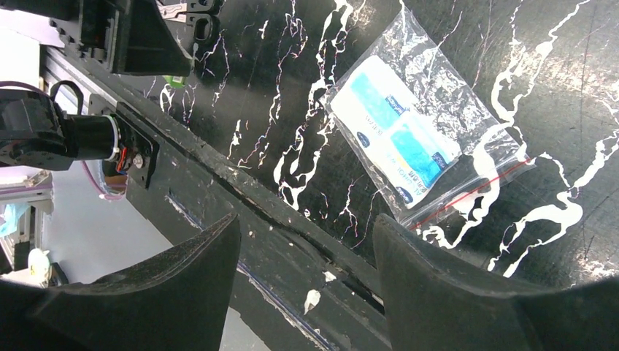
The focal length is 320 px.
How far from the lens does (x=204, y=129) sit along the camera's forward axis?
1.149ft

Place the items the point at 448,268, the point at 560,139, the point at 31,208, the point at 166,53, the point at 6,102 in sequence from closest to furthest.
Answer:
the point at 448,268 → the point at 560,139 → the point at 166,53 → the point at 6,102 → the point at 31,208

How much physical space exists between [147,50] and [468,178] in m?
0.279

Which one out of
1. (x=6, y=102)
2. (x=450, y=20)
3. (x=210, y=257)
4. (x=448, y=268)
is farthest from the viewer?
(x=6, y=102)

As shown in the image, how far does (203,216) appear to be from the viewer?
370mm

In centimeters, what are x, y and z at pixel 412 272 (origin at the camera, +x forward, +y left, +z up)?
(9.2, -3.0, -2.7)

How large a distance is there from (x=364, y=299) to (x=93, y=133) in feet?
1.312

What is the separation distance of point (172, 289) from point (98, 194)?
1.841 feet

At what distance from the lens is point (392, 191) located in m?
0.228

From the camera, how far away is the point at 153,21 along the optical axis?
0.872ft

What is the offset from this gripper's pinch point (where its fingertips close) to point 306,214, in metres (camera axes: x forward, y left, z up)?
(0.131, -0.004, -0.014)

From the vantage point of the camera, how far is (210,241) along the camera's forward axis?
4.14 inches

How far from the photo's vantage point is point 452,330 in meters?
0.067

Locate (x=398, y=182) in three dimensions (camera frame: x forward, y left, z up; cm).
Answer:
(22.1, -6.2, -0.3)

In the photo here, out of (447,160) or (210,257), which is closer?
(210,257)

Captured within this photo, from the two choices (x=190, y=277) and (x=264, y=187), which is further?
(x=264, y=187)

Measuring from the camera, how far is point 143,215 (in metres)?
0.448

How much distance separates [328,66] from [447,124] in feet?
0.343

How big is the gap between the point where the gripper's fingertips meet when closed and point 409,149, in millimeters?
104

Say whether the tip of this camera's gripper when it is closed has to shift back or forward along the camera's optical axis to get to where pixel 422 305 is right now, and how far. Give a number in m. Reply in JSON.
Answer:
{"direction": "back", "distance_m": 0.065}

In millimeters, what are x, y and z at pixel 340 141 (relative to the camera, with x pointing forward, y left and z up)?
(252, -24, 30)

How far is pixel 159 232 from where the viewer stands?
427 millimetres

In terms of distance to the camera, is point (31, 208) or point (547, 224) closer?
point (547, 224)

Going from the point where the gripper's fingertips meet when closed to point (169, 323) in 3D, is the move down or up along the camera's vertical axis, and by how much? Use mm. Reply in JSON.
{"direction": "down", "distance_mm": 17}

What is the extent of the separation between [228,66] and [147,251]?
0.299 m

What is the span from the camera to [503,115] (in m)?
0.186

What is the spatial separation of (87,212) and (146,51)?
0.432 metres
